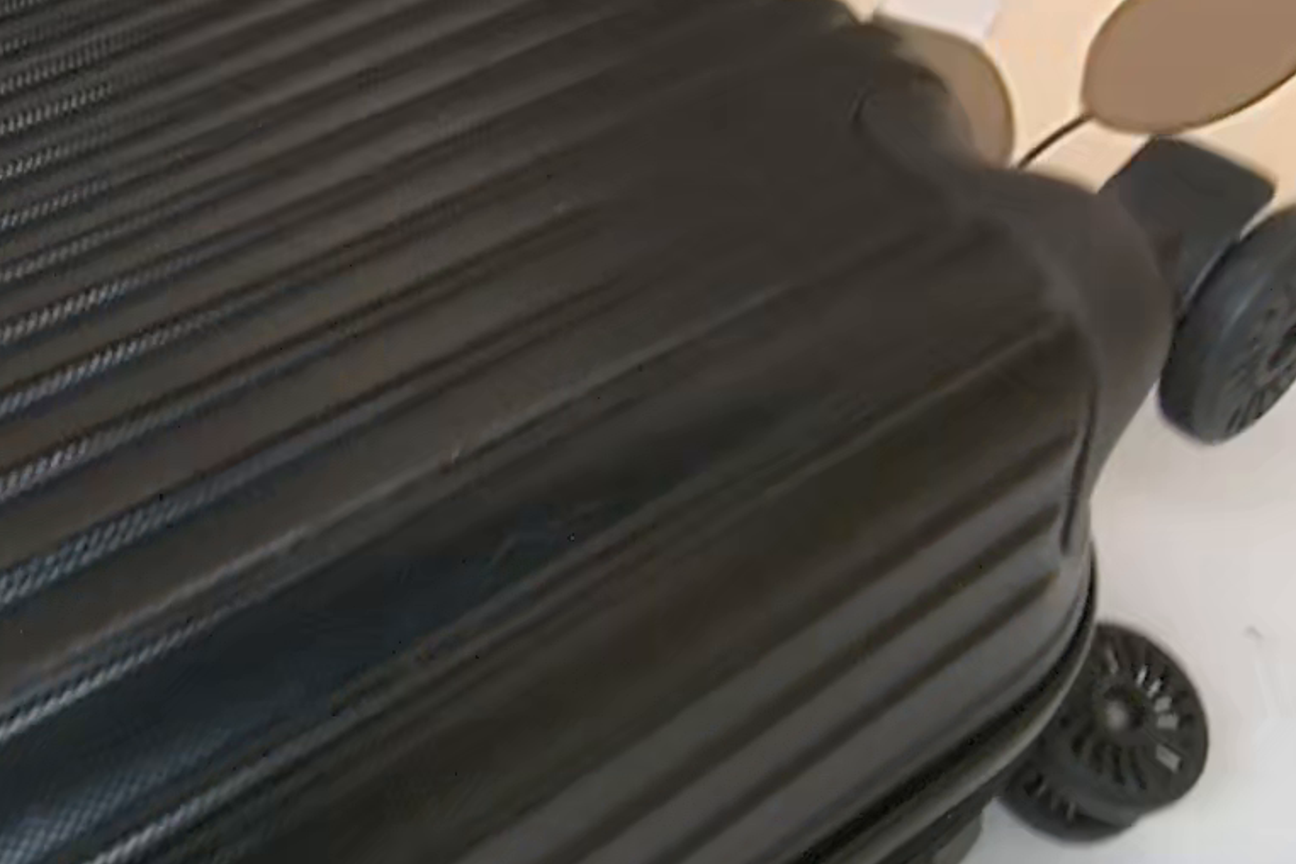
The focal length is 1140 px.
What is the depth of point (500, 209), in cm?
21.0
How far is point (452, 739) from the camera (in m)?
0.167
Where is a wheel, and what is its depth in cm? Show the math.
Pixel: (1116, 759)
Edges: (1067, 839), (1175, 658)
Size in the image = sqrt((1175 - 1067)**2 + (839 - 658)**2) = 211 px
Real size ~ 6.3 cm
Depth = focal length * real size / size in the image = 1140 * 6.3 / 211 = 34.0 cm
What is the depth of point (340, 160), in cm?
22.2
